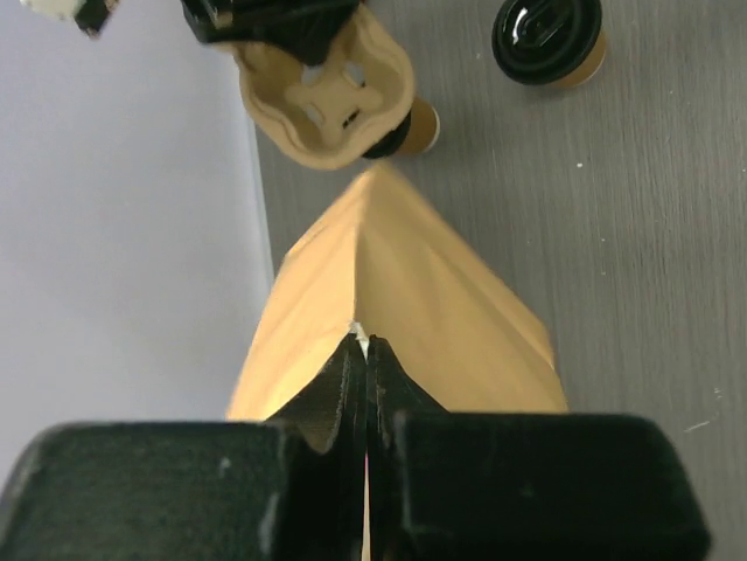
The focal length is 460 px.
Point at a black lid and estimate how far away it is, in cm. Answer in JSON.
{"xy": [543, 37], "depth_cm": 38.0}
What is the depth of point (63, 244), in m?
0.585
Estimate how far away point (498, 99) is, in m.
0.515
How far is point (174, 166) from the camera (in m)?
0.704
